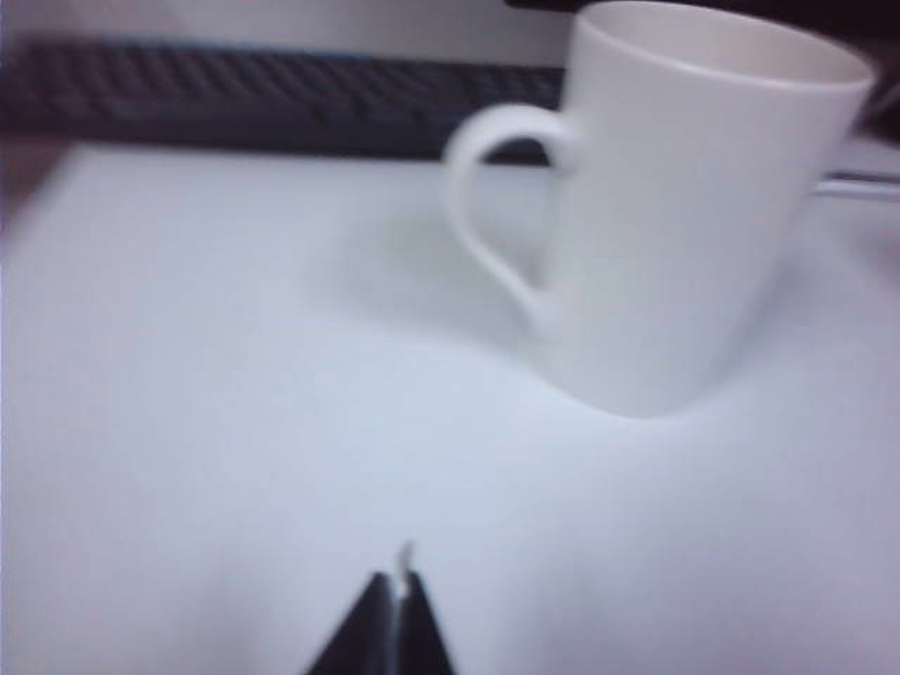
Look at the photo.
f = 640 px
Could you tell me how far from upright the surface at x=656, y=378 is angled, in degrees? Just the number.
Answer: 2
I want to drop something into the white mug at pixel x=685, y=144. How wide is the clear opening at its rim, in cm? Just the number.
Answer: 8
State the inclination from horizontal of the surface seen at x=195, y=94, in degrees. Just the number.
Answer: 1
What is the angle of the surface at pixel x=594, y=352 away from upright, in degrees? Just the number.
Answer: 4
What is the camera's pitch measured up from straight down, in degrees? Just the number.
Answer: 51
